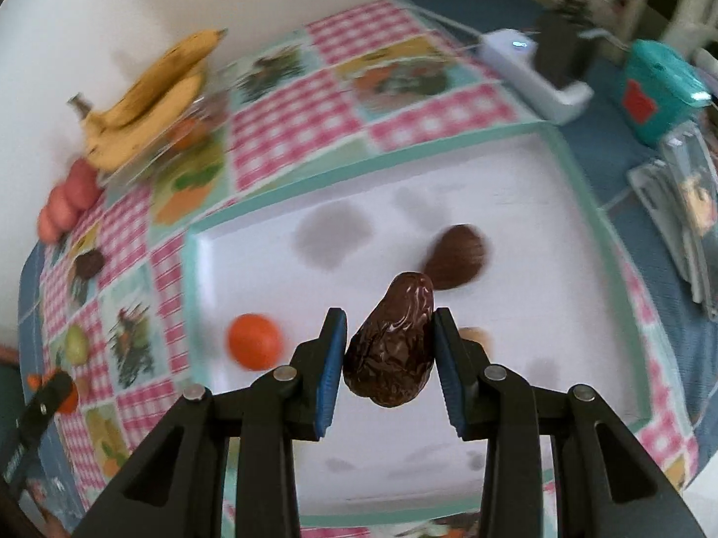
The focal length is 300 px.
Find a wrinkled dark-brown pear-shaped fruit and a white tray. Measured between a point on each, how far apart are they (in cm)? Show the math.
Wrinkled dark-brown pear-shaped fruit: at (457, 259), depth ≈ 16.9 cm
White tray: at (550, 299), depth ≈ 17.9 cm
Gap in the image plane ≈ 7.5 cm
Depth gap = 17.9 − 16.9 = 1.0 cm
Straight-line distance = √(gap in the image plane² + depth gap²) = √(7.5² + 1.0²) = 7.6 cm
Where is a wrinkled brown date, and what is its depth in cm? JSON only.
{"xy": [388, 362], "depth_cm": 9.9}
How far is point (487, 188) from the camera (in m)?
0.212
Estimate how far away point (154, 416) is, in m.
0.188
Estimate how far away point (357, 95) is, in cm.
26.0
